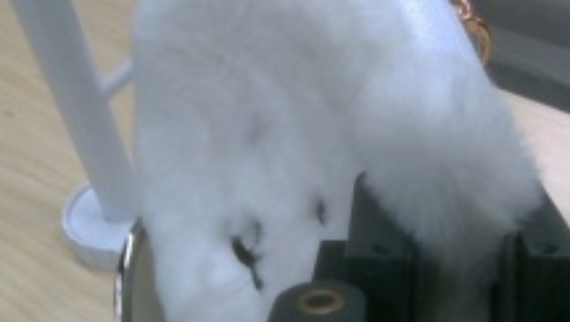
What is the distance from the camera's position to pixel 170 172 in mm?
166

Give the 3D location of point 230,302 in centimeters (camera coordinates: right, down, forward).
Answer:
(-1.3, 3.5, 14.5)

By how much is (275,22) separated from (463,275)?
5.9 cm

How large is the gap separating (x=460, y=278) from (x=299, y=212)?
4.6 centimetres

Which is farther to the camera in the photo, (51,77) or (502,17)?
(502,17)

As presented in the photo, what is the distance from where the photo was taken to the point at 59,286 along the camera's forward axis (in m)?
0.291

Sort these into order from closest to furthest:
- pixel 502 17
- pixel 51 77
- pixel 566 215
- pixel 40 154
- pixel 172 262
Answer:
pixel 172 262 < pixel 51 77 < pixel 566 215 < pixel 40 154 < pixel 502 17

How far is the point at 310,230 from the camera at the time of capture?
0.402 ft

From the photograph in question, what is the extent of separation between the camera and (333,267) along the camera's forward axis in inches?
3.35

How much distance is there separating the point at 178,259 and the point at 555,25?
1.866 metres

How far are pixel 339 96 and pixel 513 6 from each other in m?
1.950

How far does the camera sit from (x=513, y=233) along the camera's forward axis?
81mm

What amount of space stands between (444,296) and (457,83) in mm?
34

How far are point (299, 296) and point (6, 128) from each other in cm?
35.9

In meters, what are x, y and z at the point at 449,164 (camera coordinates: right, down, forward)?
(0.025, 0.001, 0.083)

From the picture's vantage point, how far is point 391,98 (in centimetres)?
8.9

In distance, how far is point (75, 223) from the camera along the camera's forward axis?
30.4cm

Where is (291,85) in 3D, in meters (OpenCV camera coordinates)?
(0.002, -0.015, 0.117)

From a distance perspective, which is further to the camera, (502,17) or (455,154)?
(502,17)

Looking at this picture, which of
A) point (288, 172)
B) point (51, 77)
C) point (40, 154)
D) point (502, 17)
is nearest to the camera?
point (288, 172)

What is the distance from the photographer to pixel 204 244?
15.5 centimetres

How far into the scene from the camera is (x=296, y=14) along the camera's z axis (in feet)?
0.345

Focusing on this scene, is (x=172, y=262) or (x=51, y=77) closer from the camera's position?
(x=172, y=262)
